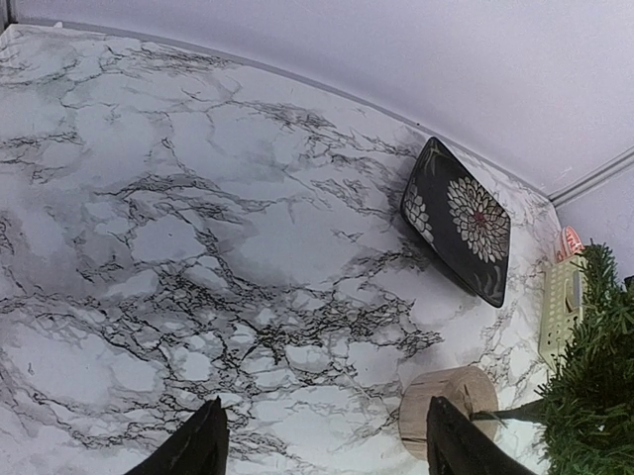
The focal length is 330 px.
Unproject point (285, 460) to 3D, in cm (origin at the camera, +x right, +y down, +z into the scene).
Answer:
(-2.8, 16.4, 21.5)

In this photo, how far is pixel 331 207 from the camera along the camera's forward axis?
0.334 metres

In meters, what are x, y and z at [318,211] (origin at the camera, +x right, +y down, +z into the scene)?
(-0.005, -0.032, 0.324)

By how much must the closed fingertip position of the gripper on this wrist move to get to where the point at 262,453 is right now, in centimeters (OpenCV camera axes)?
(-4.6, 10.1, 11.7)

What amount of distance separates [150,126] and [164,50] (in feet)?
0.398

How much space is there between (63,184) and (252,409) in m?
0.229

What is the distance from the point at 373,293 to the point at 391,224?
0.091m

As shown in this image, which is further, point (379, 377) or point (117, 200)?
point (379, 377)

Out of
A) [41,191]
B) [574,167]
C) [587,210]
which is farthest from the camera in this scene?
[587,210]

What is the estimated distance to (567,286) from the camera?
18.03 inches

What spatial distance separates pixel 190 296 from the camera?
0.763 ft

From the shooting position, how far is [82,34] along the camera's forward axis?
0.854ft

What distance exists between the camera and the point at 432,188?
42.3 cm

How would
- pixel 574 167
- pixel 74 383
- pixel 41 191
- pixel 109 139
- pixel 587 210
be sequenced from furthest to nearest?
1. pixel 587 210
2. pixel 574 167
3. pixel 109 139
4. pixel 41 191
5. pixel 74 383

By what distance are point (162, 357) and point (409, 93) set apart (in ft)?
1.563

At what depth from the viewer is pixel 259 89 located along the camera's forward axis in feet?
1.155

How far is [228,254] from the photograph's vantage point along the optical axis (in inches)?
10.28

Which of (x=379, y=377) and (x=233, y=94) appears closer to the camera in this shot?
(x=379, y=377)

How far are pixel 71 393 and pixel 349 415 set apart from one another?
21.4cm

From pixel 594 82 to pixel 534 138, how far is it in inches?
6.94

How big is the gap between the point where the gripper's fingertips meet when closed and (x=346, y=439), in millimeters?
187

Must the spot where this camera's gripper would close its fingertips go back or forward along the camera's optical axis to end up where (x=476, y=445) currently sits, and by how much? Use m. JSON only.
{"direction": "back", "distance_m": 0.031}

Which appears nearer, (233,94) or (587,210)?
(233,94)

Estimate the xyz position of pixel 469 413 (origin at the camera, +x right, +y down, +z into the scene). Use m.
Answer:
(0.130, 0.151, 0.253)

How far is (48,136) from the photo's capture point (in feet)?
0.694

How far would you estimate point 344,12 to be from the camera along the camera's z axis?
1.113ft

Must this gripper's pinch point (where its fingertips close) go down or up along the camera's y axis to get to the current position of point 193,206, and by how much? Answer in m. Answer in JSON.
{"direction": "up", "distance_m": 0.084}
